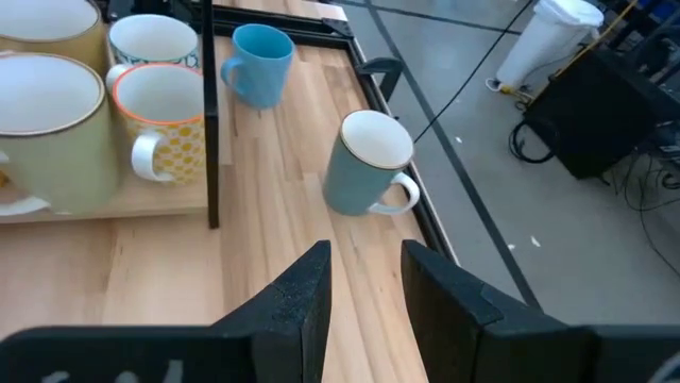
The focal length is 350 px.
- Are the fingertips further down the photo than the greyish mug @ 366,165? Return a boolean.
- True.
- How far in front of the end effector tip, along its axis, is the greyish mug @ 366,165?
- 278mm.
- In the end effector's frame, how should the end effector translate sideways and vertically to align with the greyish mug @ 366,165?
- 21mm right and 50mm down.
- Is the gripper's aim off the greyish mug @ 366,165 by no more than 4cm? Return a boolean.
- false
